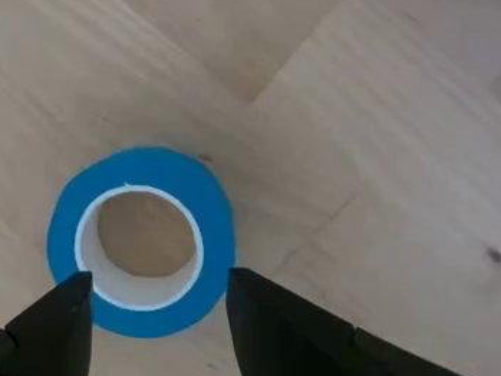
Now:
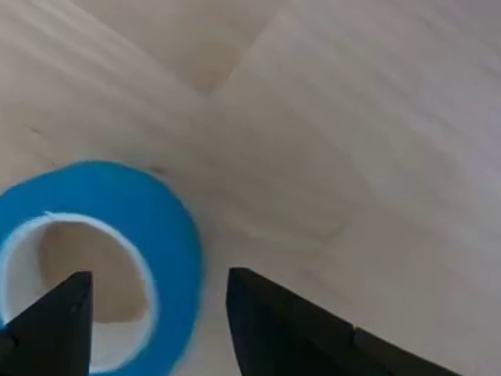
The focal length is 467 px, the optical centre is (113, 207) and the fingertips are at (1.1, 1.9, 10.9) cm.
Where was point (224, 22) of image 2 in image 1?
[263, 46]
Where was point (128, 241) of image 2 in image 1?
[185, 208]
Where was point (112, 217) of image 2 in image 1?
[172, 190]
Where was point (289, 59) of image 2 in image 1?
[311, 79]
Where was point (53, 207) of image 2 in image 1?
[129, 180]
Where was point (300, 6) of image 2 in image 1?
[321, 37]
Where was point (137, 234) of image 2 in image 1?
[194, 204]
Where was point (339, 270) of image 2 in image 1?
[337, 241]
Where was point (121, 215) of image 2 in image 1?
[178, 190]
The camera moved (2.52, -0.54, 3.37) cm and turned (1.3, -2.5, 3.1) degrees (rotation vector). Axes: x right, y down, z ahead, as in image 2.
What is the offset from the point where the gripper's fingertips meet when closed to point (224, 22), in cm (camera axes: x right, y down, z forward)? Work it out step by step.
Match in image 1: (263, 46)
Lens distortion: small
Without the rotation = (263, 46) rotated by (-1.3, 2.5, -3.1) degrees = (276, 47)
Disparity in x = 276 - 224 = 52 px
Pixels from centre = 276 - 113 = 163 px
Depth = (focal length × move right - pixels from centre × move ahead) / disparity = (467 × 2.52 - 163 × 3.37) / 52 = (1176.84 - 549.31) / 52 = 627.53 / 52 = 12.1 cm
Right of the camera = (x - centre x) × depth / focal length = (224 - 113) × 12.1 / 467 = 2.9 cm
Down from the camera = (y - centre y) × depth / focal length = (22 - 207) × 12.1 / 467 = -4.8 cm
From the fingertips = (right, down, depth) - fingertips = (2.9, -4.8, 12.1) - (1.1, 1.9, 10.9) = (1.8, -6.7, 1.2) cm
Between the fingers? no
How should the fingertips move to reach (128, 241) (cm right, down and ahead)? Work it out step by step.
Match in image 1: (185, 208)
Lens distortion: small
Without the rotation = (185, 208) rotated by (-1.3, 2.5, -3.1) degrees = (206, 214)
Disparity in x = 206 - 128 = 78 px
Pixels from centre = 206 - 113 = 93 px
Depth = (focal length × move right - pixels from centre × move ahead) / disparity = (467 × 2.52 - 93 × 3.37) / 78 = (1176.84 - 313.41) / 78 = 863.43 / 78 = 11.1 cm
Right of the camera = (x - centre x) × depth / focal length = (128 - 113) × 11.1 / 467 = 0.4 cm
Down from the camera = (y - centre y) × depth / focal length = (241 - 207) × 11.1 / 467 = 0.8 cm
From the fingertips = (right, down, depth) - fingertips = (0.4, 0.8, 11.1) - (1.1, 1.9, 10.9) = (-0.7, -1.1, 0.2) cm
Between the fingers? maybe
